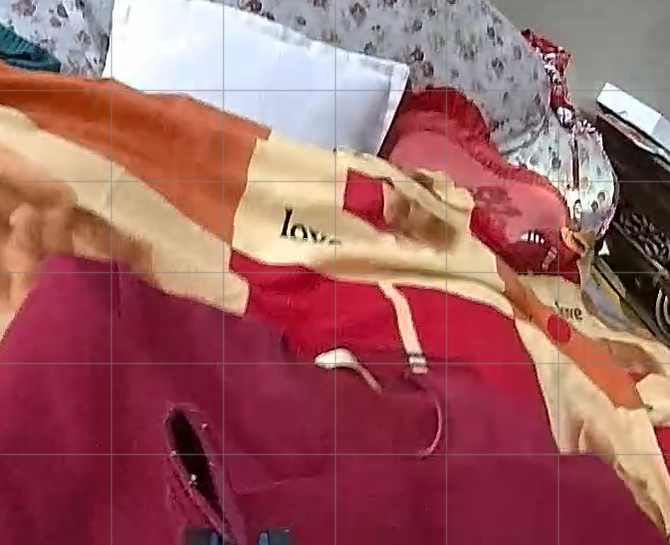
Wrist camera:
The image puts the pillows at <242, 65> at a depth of seventy-four centimetres.
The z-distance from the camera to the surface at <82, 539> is eighteen centimetres.
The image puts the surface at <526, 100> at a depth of one hundred three centimetres.
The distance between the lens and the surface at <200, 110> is fifty-two centimetres.
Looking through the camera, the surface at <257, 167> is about fifty centimetres away.
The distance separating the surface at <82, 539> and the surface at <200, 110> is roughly forty-one centimetres.
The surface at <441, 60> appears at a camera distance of ninety-four centimetres.
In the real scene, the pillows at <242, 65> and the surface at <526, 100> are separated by fifty-four centimetres, point to point.
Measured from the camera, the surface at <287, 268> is forty-six centimetres away.
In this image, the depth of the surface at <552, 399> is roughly forty-eight centimetres.
